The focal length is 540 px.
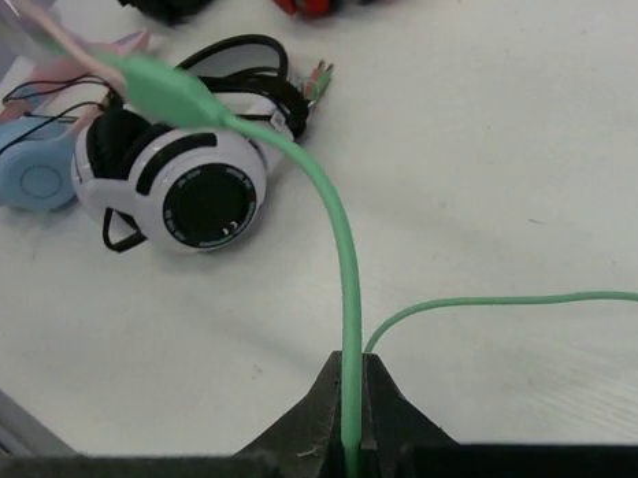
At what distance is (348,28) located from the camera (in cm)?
47.3

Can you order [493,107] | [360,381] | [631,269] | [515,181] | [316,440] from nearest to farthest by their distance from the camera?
1. [316,440]
2. [360,381]
3. [631,269]
4. [515,181]
5. [493,107]

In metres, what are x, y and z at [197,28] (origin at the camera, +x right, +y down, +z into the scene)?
(-0.123, -0.215, 0.575)

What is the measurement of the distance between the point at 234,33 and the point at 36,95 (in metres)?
0.248

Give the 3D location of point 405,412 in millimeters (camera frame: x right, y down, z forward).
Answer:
(16, 32, 96)

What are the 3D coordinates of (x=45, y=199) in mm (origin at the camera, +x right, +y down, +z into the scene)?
(-251, -36, 515)

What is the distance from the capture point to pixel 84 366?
0.442m

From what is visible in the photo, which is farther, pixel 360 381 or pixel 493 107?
pixel 493 107

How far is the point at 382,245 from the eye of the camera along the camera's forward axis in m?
0.364

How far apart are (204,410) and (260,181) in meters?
0.165

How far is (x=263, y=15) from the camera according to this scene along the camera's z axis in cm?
53.4

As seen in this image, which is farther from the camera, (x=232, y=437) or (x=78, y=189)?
(x=78, y=189)

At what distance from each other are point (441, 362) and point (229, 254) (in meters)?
0.190

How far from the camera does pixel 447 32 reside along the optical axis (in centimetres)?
42.1

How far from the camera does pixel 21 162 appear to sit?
1.605 feet

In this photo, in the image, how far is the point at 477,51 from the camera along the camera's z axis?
1.312 ft

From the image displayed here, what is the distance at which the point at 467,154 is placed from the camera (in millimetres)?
365

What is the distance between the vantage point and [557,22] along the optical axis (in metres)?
0.378

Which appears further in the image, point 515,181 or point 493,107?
point 493,107

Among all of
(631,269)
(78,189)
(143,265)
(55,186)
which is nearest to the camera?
(631,269)

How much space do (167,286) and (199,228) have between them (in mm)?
83

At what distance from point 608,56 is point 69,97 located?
54.2 cm

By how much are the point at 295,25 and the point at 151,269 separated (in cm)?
25.5
